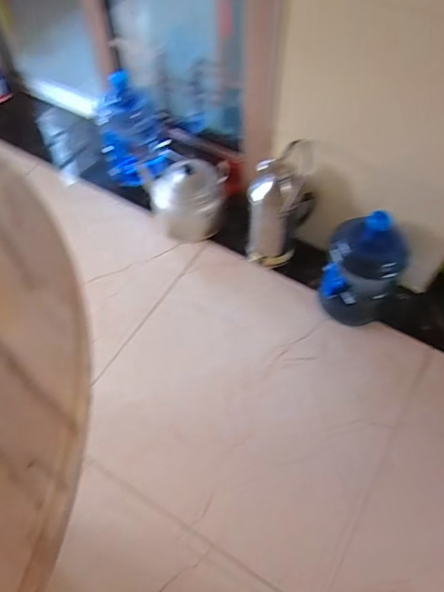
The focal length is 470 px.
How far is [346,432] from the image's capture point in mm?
1271

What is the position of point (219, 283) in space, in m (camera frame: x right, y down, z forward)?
(-0.007, -0.042, 1.539)

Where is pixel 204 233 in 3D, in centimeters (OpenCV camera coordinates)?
(-5.9, -21.2, 159.3)

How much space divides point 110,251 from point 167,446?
2.139 ft

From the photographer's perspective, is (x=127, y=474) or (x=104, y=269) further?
(x=104, y=269)

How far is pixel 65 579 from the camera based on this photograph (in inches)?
43.01

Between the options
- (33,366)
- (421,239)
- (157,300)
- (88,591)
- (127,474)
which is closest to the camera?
(33,366)

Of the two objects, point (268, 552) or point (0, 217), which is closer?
point (0, 217)

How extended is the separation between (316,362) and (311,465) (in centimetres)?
29.1

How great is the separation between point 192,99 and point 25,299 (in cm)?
126.1

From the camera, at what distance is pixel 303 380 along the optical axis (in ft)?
4.456

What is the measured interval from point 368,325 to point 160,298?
65.7 cm

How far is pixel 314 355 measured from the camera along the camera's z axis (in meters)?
1.392

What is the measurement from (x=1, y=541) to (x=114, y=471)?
77.5 centimetres

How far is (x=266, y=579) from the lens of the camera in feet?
3.684

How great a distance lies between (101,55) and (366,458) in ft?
5.120

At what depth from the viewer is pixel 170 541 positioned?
1133 mm

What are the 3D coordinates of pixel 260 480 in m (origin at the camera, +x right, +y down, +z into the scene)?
(0.103, 0.490, 1.247)

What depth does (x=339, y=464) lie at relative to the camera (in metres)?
1.222

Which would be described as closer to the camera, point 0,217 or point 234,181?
point 0,217

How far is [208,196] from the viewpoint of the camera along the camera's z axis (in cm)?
153.3

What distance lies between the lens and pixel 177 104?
1.700m

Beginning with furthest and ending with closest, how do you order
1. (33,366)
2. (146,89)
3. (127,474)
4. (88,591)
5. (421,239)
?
(146,89), (421,239), (127,474), (88,591), (33,366)
